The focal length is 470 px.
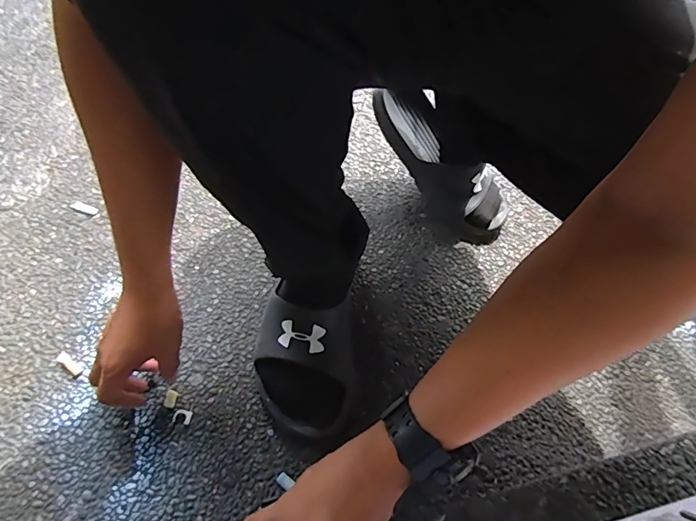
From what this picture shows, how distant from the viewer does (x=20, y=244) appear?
644 mm

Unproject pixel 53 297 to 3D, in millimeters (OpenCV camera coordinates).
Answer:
(-378, 47, 602)

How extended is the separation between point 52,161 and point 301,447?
1.942 feet

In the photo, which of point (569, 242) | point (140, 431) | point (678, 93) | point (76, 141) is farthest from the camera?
point (76, 141)

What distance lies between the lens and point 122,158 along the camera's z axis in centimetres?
39.6

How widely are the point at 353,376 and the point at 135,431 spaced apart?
0.250 meters

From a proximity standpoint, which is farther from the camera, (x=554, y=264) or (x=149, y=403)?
(x=149, y=403)

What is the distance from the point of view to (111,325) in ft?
1.506

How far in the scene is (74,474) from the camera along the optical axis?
49.5 cm

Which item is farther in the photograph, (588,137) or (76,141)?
(76,141)

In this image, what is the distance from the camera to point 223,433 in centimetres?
52.7

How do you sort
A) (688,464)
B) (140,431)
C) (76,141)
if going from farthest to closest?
(76,141), (140,431), (688,464)

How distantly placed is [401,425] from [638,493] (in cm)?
28.8

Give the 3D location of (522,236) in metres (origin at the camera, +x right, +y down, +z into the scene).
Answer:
(0.264, -0.037, 0.710)

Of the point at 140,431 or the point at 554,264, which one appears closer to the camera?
the point at 554,264

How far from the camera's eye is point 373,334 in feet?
1.977

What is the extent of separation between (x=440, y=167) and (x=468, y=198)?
63mm

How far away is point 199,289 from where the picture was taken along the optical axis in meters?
0.624

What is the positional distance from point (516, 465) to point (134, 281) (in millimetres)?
454

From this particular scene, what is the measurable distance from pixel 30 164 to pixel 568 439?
853mm

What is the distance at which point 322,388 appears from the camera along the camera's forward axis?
539 millimetres

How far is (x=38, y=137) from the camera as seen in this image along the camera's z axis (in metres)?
0.768

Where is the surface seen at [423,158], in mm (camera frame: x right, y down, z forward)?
(113, -154, 703)
